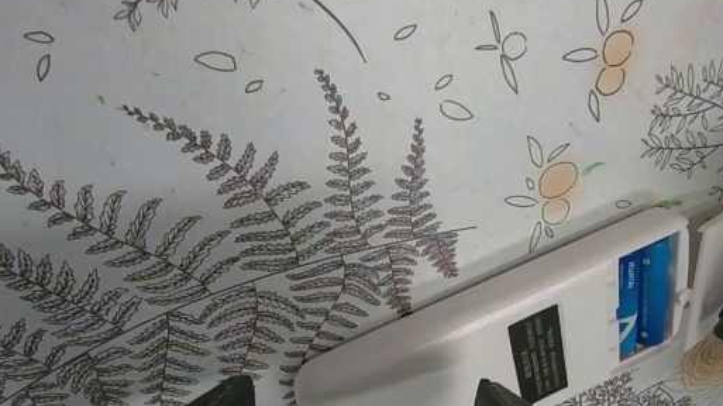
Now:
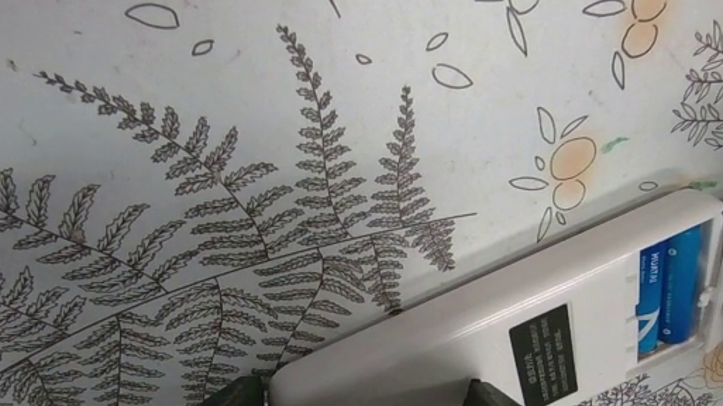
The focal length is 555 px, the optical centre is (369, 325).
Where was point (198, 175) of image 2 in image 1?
[243, 191]
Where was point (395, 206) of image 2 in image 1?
[407, 220]
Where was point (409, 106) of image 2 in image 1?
[420, 135]
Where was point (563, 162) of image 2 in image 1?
[549, 183]
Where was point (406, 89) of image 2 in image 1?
[418, 121]
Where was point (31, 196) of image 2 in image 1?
[105, 208]
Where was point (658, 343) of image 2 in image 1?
[637, 345]
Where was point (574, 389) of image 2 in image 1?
[564, 385]
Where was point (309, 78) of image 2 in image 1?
[339, 111]
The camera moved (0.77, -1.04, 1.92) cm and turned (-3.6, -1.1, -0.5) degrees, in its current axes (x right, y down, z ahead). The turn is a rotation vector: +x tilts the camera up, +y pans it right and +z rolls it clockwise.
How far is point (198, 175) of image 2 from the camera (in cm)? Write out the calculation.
In image 1: (243, 191)
Lens distortion: small
With the camera's turn undone = (243, 191) rotated by (3.6, 1.1, 0.5) degrees = (253, 153)
Parallax in x = 253 - 198 = 55 px
Pixels from centre = 253 - 369 = -116 px
Depth = (focal length * move right - pixels from centre * move ahead) / parallax = (555 * 0.77 - (-116) * 1.92) / 55 = (427.35 - (-222.72)) / 55 = 650.07 / 55 = 11.8 cm
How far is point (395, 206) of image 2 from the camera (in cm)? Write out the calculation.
In image 1: (407, 220)
Lens distortion: small
With the camera's turn undone = (407, 220) rotated by (3.6, 1.1, 0.5) degrees = (419, 184)
Parallax in x = 419 - 395 = 24 px
Pixels from centre = 419 - 369 = 50 px
Depth = (focal length * move right - pixels from centre * move ahead) / parallax = (555 * 0.77 - 50 * 1.92) / 24 = (427.35 - 96) / 24 = 331.35 / 24 = 13.8 cm
